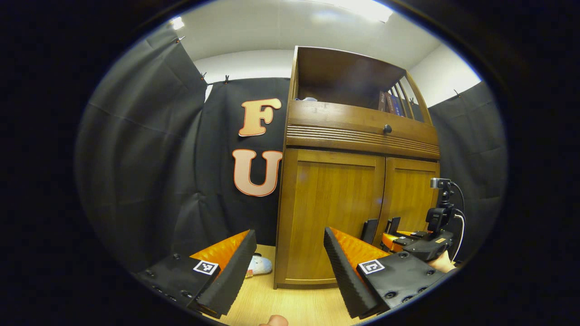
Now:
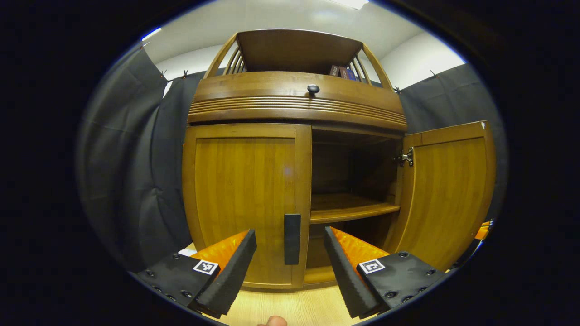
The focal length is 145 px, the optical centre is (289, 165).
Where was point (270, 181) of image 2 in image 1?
[356, 199]
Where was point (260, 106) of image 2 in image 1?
[351, 139]
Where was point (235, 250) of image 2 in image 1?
on the gripper
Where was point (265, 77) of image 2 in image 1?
[349, 111]
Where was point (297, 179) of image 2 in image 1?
[373, 198]
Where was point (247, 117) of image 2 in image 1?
[340, 147]
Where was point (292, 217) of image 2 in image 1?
[367, 225]
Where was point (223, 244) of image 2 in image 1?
on the gripper
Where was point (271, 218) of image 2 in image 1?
[350, 227]
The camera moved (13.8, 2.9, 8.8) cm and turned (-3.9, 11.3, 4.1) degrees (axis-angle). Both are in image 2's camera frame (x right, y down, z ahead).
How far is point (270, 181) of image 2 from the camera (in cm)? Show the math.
In image 1: (356, 199)
Lens distortion: too large to triangulate
Estimated depth ~ 26.6 cm
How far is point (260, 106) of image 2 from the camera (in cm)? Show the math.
In image 1: (351, 139)
Lens distortion: too large to triangulate
Estimated depth ~ 27.0 cm
